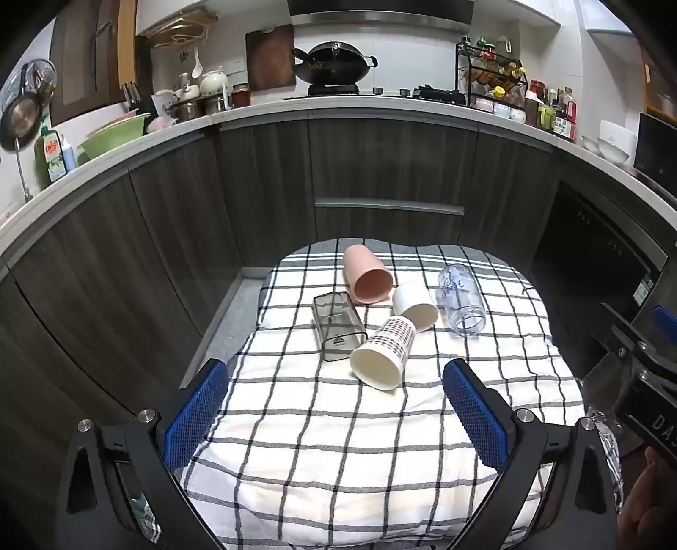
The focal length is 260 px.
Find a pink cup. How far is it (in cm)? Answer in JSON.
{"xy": [363, 272], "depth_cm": 42.0}
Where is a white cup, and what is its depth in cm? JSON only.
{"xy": [379, 359], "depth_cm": 30.7}
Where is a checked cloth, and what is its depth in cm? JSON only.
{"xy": [309, 457], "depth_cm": 26.2}
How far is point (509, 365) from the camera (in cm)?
33.8
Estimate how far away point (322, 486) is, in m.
0.23
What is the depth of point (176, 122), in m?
1.00
